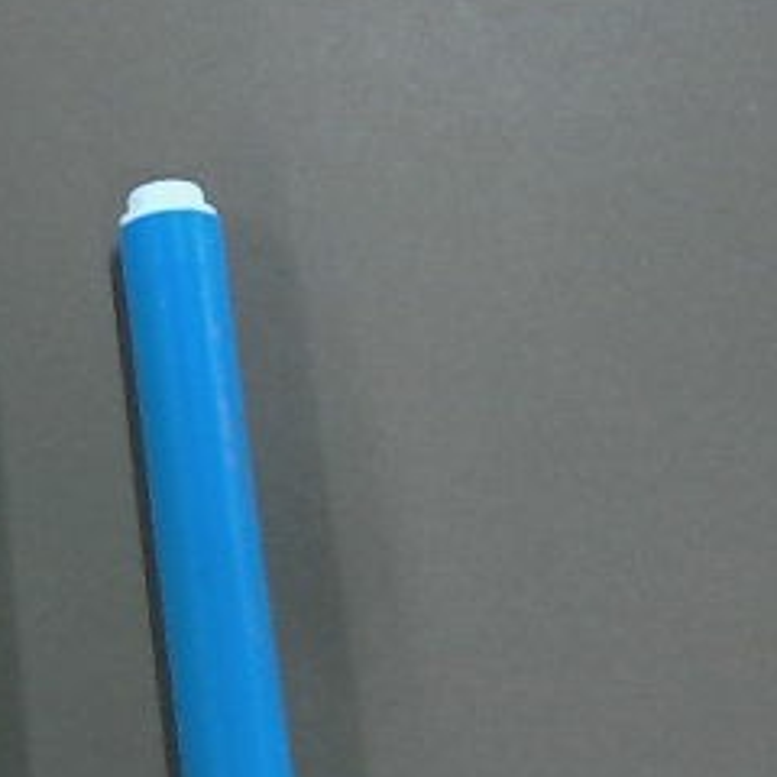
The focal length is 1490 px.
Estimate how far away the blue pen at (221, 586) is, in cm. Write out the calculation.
Physical size ≈ 1.5 cm
Edges: (160, 594), (263, 581)
Size in pixels = √((263 - 160)² + (594 - 581)²) = 104 px
Depth = focal length × physical size / size in pixels = 1490 × 1.5 / 104 = 21.5 cm
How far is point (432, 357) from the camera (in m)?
0.234
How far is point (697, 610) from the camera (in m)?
0.225
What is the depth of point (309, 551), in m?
0.226
